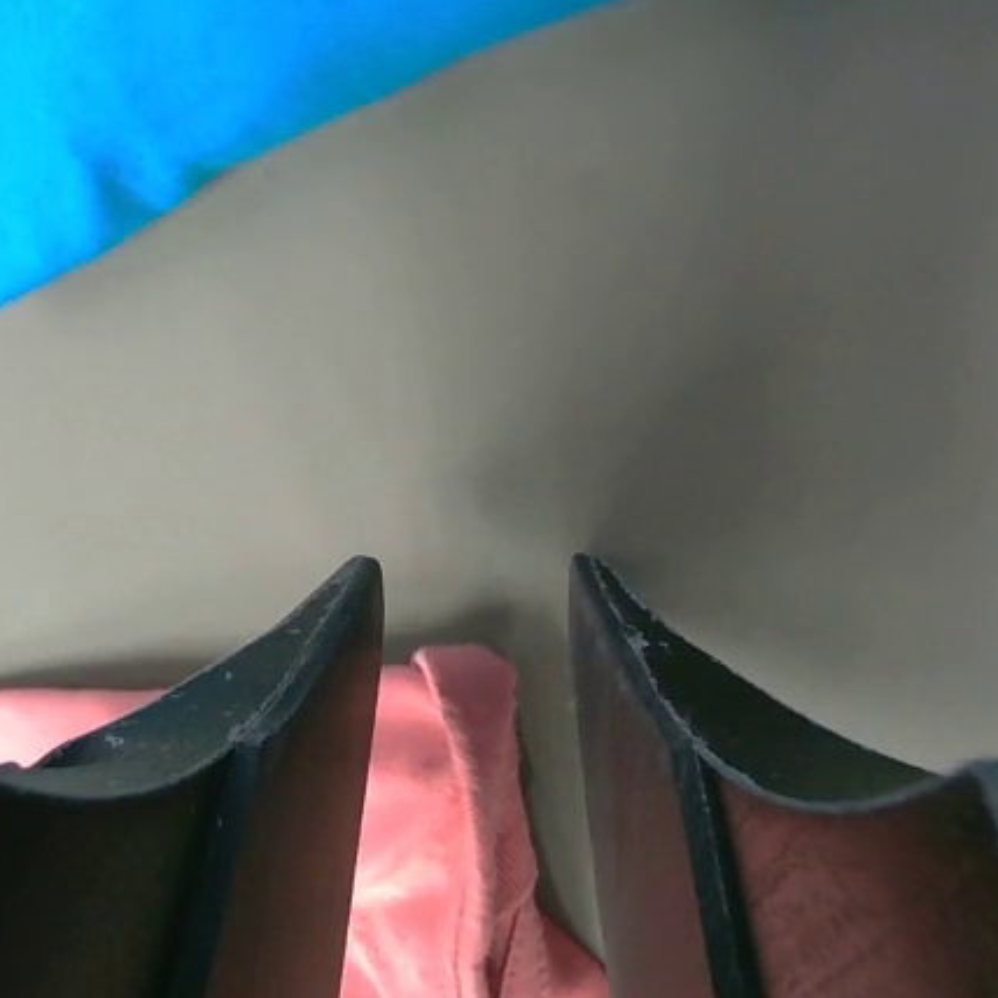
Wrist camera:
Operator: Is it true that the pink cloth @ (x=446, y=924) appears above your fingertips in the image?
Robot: No.
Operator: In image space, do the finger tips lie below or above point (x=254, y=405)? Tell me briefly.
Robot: In the image, the finger tips are below point (x=254, y=405).
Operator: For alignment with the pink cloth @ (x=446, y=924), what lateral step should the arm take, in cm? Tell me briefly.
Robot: Should be 0.5 cm to the left.
